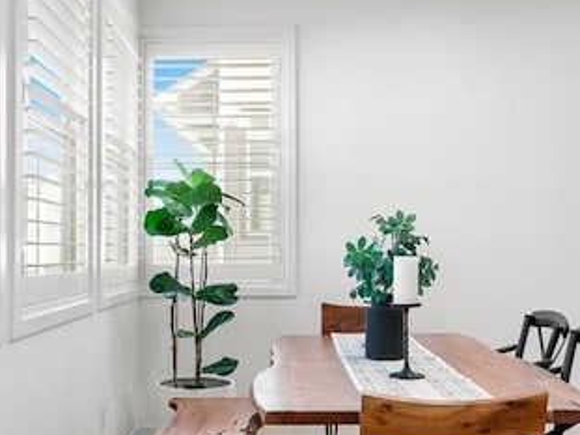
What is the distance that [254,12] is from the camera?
15.8 ft

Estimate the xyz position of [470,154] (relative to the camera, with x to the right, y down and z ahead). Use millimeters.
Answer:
(1085, -377, 4793)

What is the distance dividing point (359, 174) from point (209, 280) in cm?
110

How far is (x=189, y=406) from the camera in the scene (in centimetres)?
326

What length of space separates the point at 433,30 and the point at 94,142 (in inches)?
88.7

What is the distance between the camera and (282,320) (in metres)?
4.74

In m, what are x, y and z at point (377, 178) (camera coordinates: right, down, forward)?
(0.53, -0.23, 4.78)

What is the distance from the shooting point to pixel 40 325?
8.93ft

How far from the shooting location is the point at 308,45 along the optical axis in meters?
4.81

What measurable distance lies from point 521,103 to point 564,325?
2.02 meters

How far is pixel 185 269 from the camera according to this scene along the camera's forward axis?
15.6 ft

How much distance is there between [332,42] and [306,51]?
166 millimetres

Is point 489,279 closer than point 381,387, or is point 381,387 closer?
point 381,387

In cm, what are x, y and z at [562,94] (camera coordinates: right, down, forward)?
(163, -73, 481)

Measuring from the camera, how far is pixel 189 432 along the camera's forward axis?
9.27 ft

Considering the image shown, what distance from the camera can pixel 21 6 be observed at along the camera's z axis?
2583mm

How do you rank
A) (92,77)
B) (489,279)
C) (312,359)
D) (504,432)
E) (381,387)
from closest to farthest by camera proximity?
(504,432)
(381,387)
(312,359)
(92,77)
(489,279)

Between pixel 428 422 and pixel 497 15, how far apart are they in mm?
3639

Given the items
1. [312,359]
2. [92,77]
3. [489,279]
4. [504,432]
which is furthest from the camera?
[489,279]

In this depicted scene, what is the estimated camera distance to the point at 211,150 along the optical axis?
4813mm

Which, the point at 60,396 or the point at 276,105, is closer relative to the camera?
the point at 60,396

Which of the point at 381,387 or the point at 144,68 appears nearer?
the point at 381,387

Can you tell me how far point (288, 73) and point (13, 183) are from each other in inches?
100
